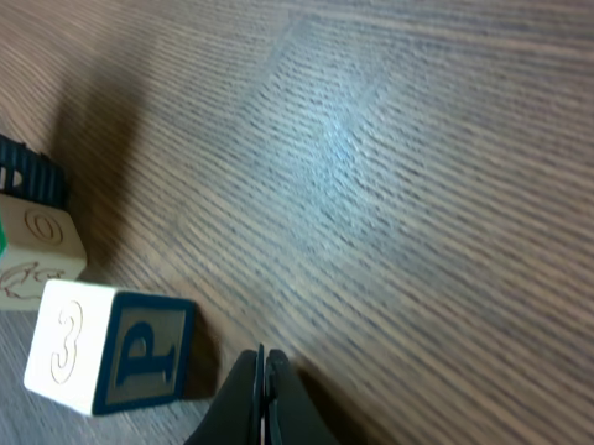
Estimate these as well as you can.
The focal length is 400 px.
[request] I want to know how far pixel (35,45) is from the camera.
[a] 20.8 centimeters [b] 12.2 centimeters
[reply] [a] 20.8 centimeters
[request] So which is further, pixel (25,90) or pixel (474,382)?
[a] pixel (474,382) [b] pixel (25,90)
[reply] [b] pixel (25,90)
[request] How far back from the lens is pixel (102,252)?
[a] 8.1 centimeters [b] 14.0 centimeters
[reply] [b] 14.0 centimeters
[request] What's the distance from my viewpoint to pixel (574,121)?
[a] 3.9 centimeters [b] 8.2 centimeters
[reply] [b] 8.2 centimeters
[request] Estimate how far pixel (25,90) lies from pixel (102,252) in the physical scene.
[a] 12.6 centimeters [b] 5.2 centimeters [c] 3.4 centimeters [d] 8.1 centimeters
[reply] [a] 12.6 centimeters
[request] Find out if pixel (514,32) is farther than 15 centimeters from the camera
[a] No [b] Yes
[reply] [a] No
